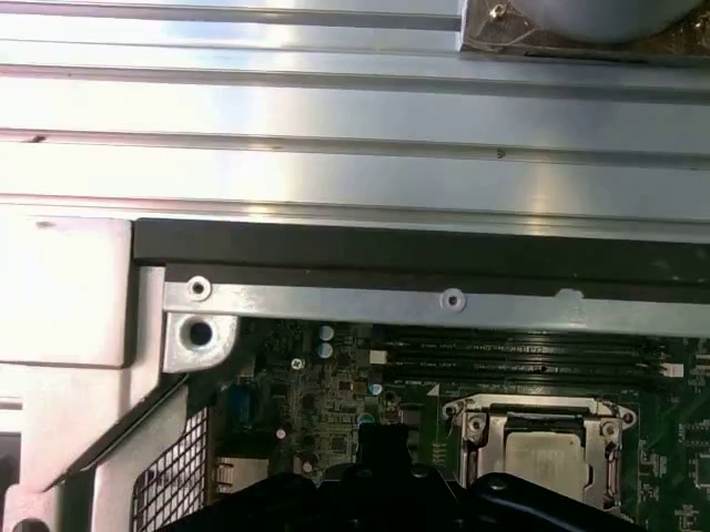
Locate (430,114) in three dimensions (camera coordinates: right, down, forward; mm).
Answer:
(48, -95, 266)

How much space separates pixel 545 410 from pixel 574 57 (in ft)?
0.68

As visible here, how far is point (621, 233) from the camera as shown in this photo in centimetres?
26.1

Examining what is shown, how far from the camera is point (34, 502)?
94 mm

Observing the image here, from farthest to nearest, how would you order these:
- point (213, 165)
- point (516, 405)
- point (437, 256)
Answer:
point (213, 165) > point (516, 405) > point (437, 256)

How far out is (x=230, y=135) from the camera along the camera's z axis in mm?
264

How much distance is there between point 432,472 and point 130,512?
0.241 ft

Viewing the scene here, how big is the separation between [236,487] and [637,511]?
20.7 centimetres

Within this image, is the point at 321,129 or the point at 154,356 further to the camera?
the point at 321,129

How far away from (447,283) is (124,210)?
235 mm

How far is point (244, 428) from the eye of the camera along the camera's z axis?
0.23 m

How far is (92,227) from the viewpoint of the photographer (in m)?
0.09

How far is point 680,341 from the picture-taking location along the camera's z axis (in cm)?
23.3

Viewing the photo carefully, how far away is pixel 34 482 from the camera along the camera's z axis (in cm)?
9.2

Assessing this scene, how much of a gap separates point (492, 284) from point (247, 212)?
0.659ft

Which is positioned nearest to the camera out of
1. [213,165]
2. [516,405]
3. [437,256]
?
[437,256]

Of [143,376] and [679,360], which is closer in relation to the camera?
[143,376]

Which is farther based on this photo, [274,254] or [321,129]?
[321,129]

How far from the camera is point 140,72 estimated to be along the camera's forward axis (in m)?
0.27

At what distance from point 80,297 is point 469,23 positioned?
0.853ft

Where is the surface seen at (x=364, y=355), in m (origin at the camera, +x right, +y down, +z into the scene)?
(0.006, 0.045, 0.234)

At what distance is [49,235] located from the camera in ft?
0.29

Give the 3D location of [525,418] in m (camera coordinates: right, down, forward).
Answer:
(0.090, 0.077, 0.228)
